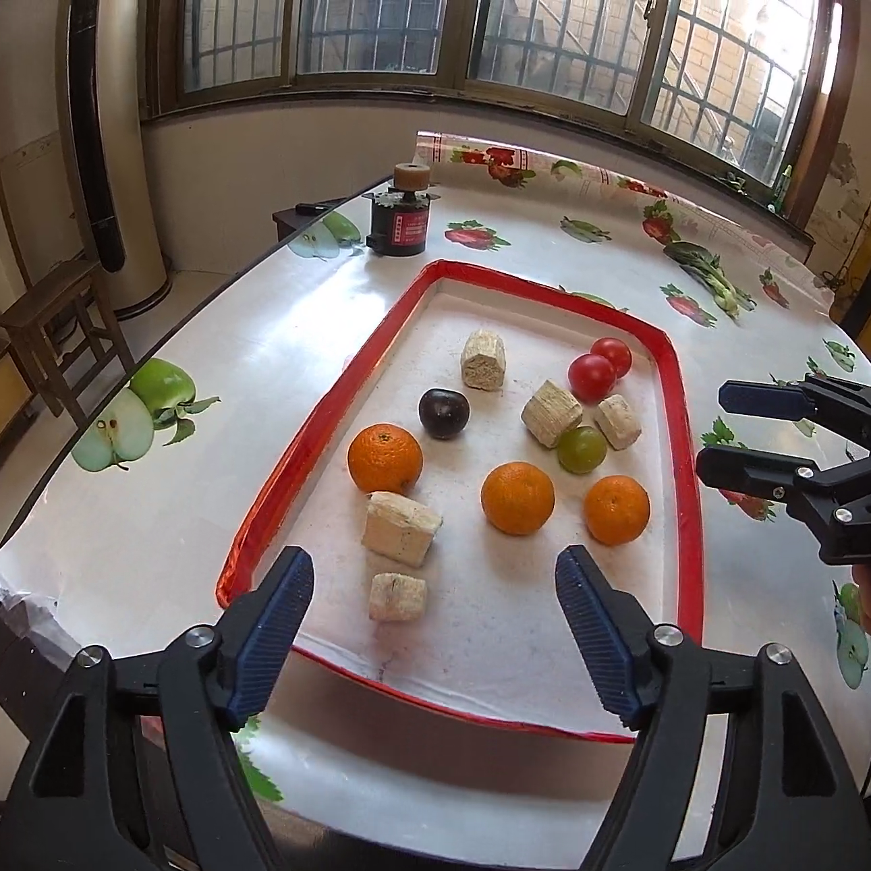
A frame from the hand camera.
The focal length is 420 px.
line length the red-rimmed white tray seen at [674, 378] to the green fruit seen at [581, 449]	12.0 cm.
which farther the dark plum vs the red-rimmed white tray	The red-rimmed white tray.
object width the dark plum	2.8 cm.
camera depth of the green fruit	21.6 cm.
